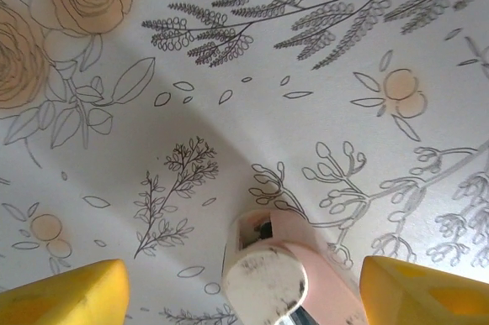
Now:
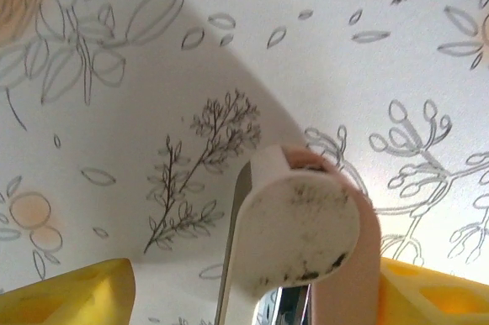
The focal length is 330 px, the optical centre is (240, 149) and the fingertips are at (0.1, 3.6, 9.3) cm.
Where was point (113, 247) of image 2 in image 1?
[110, 254]
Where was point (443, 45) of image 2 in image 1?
[355, 99]
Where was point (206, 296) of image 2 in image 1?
[184, 291]
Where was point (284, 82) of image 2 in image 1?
[234, 130]
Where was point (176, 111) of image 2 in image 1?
[152, 152]
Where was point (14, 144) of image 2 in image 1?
[32, 178]
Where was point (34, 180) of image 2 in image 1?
[48, 205]
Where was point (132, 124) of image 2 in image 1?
[120, 163]
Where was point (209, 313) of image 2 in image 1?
[188, 304]
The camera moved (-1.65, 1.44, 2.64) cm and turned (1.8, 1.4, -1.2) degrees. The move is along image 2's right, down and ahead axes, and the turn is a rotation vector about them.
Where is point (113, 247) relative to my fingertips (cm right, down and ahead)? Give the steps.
Match in image 1: (110, 254)
Lens distortion: small
Corrected for the turn = (110, 254) rotated by (-1.8, -1.4, 1.2) degrees = (97, 264)
Shift in y = 264 − 247 = 17 px
Pixels from centre = 264 − 149 = 115 px
Depth = (focal length × move down − pixels from centre × move ahead) / shift = (330 × 1.44 − 115 × 2.64) / 17 = (475.2 − 303.6) / 17 = 171.6 / 17 = 10.1 cm
Right of the camera = (x − centre x) × depth / focal length = (113 − 240) × 10.1 / 330 = -3.9 cm
Down from the camera = (y − centre y) × depth / focal length = (247 − 149) × 10.1 / 330 = 3.0 cm
Offset = (right, down, depth) − fingertips = (-3.9, 3.0, 10.1) − (0.1, 3.6, 9.3) = (-4.0, -0.6, 0.8) cm
Between the fingers? maybe
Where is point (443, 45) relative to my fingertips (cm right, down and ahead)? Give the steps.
Match in image 1: (355, 99)
Lens distortion: small
Corrected for the turn = (355, 99) rotated by (-1.8, -1.4, 1.2) degrees = (346, 112)
Shift in x = 346 − 443 = -97 px
Pixels from centre = 346 − 240 = 106 px
Depth = (focal length × move right − pixels from centre × move ahead) / shift = (330 × (-1.65) − 106 × 2.64) / (-97) = (-544.5 − 279.84) / (-97) = -824.34 / (-97) = 8.5 cm
Right of the camera = (x − centre x) × depth / focal length = (443 − 240) × 8.5 / 330 = 5.2 cm
Down from the camera = (y − centre y) × depth / focal length = (45 − 149) × 8.5 / 330 = -2.7 cm
Offset = (right, down, depth) − fingertips = (5.2, -2.7, 8.5) − (0.1, 3.6, 9.3) = (5.1, -6.3, -0.8) cm
Between the fingers? no
